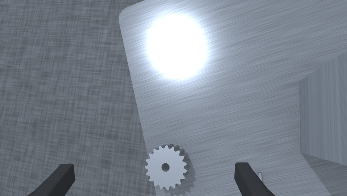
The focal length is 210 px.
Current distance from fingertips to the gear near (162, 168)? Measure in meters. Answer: 0.044 meters
